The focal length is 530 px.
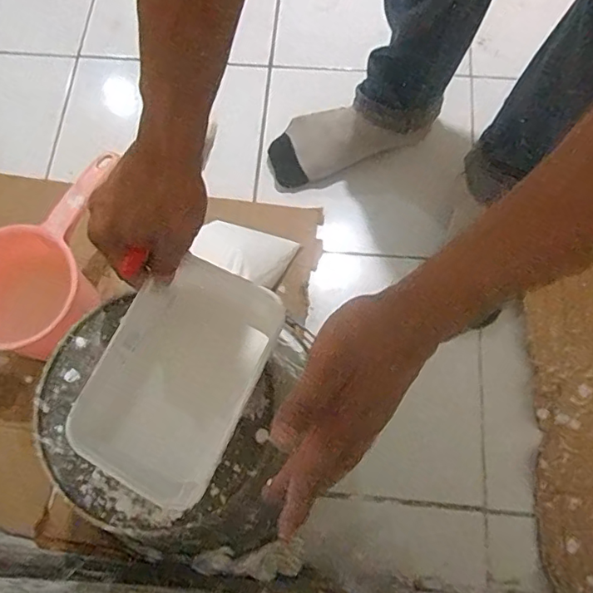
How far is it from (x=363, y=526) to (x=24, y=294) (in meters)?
0.45

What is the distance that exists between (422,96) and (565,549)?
53.3cm

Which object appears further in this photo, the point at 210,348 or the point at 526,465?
the point at 526,465

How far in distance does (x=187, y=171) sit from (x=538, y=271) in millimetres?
228

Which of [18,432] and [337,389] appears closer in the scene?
[337,389]

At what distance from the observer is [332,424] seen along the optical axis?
325 mm

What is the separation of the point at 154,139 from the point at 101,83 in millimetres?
520

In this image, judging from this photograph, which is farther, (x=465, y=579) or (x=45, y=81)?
(x=45, y=81)

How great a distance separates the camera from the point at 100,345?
436 mm

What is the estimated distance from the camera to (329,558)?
572 mm

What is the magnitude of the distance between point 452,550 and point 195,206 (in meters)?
0.47

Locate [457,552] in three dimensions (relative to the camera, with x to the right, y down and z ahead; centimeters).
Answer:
(17.6, 28.1, 58.7)

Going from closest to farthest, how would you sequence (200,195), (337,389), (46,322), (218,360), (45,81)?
(337,389) → (200,195) → (218,360) → (46,322) → (45,81)

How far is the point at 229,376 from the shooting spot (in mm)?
409

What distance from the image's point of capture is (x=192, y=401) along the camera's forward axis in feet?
1.32

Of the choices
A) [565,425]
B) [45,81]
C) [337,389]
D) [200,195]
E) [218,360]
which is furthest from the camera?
[45,81]

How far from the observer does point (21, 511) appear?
23.62 inches

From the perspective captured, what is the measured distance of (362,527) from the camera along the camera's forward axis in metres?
0.59

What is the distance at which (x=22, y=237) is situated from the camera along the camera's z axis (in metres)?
0.58

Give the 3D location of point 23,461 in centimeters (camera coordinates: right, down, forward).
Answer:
(-32.5, 19.6, 61.8)

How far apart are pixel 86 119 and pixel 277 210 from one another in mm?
316

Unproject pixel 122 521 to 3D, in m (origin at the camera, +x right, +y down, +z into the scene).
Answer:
(-0.130, 0.168, 0.391)

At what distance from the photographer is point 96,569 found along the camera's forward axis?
517mm
